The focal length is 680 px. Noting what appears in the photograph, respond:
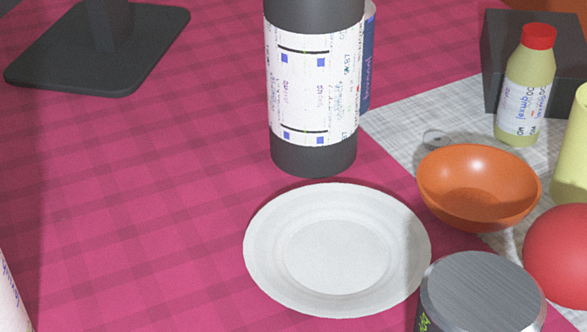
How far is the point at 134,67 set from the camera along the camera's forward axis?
810 mm

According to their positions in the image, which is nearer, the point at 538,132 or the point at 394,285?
the point at 394,285

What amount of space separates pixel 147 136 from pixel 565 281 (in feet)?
1.42

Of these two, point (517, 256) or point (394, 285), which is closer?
point (394, 285)

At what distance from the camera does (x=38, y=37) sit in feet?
2.86

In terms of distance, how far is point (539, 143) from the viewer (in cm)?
69.6

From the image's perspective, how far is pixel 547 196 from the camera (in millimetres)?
634

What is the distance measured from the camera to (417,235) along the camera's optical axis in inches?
22.73

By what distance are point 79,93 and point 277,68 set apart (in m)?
0.29

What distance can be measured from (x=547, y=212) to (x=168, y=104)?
1.395 ft

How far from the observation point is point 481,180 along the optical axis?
0.64 meters

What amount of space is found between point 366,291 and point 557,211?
0.16 meters

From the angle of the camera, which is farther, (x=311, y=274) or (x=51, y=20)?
(x=51, y=20)

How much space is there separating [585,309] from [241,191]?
312mm

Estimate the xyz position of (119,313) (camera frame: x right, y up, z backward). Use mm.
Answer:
(-137, -116, -537)

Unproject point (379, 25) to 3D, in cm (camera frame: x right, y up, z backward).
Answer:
(11.3, 18.4, -90.1)

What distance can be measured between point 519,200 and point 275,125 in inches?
9.08

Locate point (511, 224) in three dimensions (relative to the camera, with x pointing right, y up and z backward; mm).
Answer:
(180, -48, -565)

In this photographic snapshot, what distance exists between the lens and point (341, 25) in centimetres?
56.4

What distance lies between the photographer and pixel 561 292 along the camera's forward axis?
498mm

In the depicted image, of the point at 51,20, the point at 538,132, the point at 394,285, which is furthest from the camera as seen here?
the point at 51,20

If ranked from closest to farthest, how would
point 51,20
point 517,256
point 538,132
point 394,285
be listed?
point 394,285 < point 517,256 < point 538,132 < point 51,20

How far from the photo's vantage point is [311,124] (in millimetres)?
620
